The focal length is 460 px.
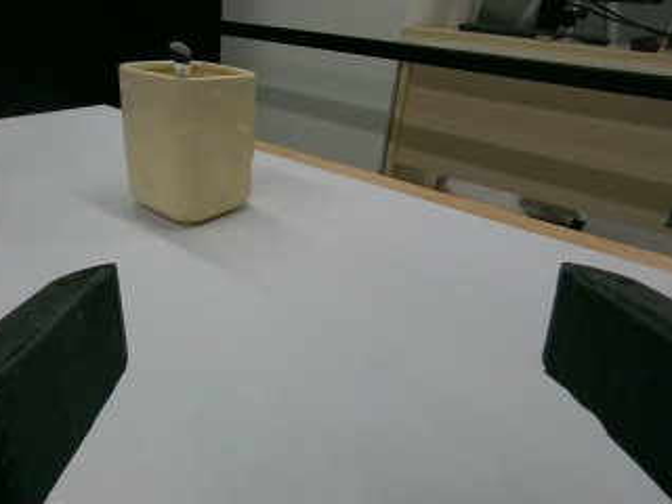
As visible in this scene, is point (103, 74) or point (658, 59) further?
point (658, 59)

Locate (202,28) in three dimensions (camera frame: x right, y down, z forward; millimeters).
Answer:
(-387, -648, 1288)

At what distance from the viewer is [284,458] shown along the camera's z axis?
177mm

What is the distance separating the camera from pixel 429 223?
40.3 cm

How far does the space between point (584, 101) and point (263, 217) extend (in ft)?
3.91

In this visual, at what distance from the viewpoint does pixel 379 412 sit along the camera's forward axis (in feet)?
0.67

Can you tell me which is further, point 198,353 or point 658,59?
point 658,59

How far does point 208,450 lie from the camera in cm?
17.4

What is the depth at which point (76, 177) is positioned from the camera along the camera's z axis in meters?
0.40

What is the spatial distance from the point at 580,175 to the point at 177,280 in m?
1.34

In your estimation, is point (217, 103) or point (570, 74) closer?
point (217, 103)

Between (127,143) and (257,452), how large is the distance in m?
0.26

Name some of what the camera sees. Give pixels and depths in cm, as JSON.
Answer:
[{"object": "cup", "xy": [190, 137], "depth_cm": 30.7}]

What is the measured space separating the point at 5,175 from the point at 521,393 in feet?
1.46

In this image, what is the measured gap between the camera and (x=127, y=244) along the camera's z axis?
30.7 cm

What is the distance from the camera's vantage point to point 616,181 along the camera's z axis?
4.254ft

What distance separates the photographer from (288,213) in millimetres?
389

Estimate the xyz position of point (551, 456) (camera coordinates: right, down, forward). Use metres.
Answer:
(0.088, 0.085, 0.196)
